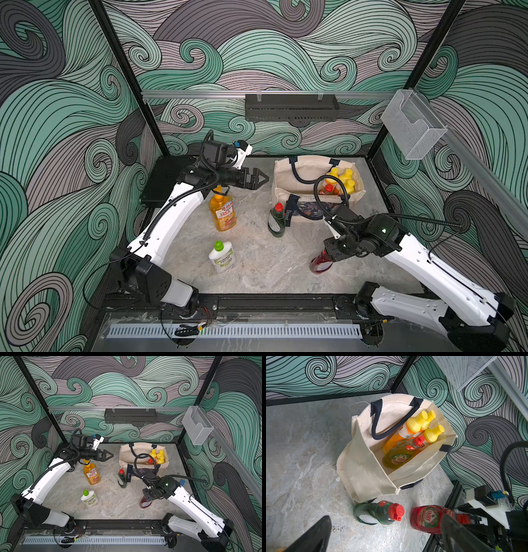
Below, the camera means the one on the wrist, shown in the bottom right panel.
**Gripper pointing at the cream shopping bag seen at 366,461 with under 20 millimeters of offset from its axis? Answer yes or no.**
no

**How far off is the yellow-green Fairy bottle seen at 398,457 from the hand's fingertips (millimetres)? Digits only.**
346

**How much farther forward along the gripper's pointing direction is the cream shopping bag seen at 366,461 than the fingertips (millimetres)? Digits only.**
120

